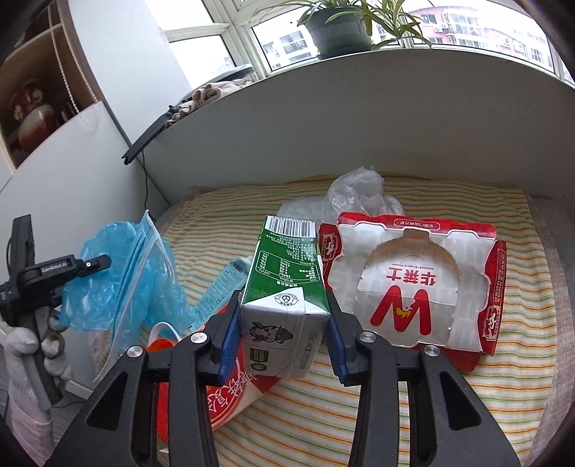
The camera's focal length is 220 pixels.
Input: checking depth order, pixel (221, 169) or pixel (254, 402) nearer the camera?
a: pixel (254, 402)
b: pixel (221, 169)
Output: a
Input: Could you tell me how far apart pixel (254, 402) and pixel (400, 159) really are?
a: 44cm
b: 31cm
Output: b
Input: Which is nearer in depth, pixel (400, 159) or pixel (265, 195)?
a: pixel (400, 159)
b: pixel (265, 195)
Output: a
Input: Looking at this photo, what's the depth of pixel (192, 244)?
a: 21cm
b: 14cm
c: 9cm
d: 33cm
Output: d
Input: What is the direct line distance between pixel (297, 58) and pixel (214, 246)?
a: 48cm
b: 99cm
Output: b
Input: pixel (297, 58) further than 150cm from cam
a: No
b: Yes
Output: a
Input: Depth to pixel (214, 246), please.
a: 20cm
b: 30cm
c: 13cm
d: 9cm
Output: b
